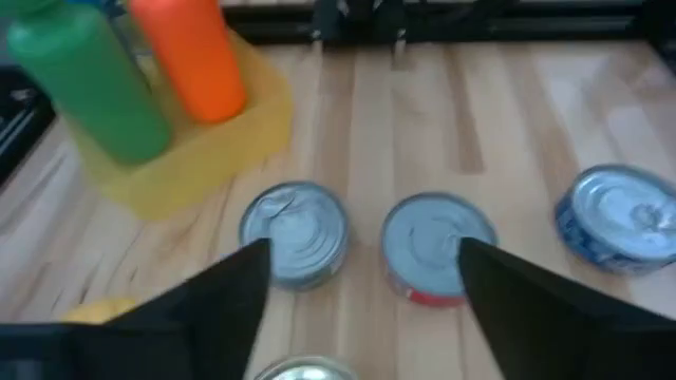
less depth (the spot at (x=624, y=308) vs the spot at (x=119, y=42)):
spot at (x=624, y=308)
the spot at (x=261, y=134) depth estimate (centimeters):
32.9
depth reading for the spot at (x=566, y=152) (centimeters):
33.7
the spot at (x=653, y=147) camera depth (centimeters):
33.5
depth margin the spot at (x=503, y=20) over the spot at (x=409, y=202) (centimeters):
16.5
line length the spot at (x=566, y=152) to the spot at (x=261, y=134) (centimeters):
30.1
